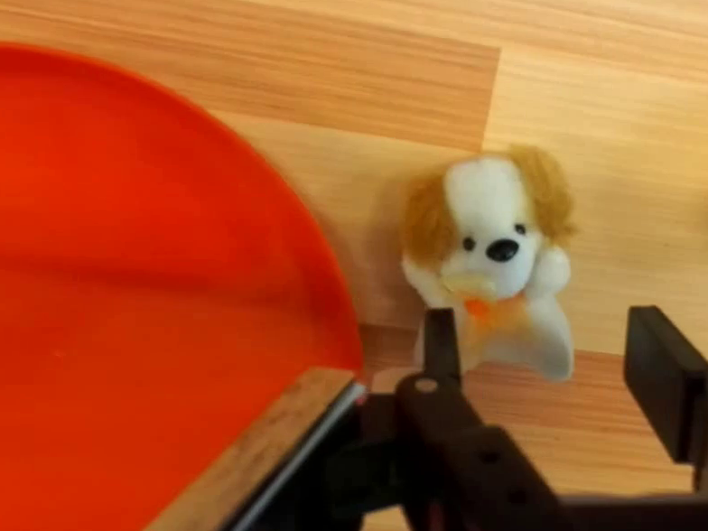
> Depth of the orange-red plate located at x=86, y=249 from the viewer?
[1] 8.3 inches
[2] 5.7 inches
1
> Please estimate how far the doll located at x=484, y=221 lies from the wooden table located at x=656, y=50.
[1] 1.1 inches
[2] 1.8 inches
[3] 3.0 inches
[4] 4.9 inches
3
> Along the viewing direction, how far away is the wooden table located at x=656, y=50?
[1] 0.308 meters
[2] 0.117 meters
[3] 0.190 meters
3
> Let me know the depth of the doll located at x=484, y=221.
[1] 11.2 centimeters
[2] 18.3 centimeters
2
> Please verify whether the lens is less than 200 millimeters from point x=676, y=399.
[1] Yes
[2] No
1
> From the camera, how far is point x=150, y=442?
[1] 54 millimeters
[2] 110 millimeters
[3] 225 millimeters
3
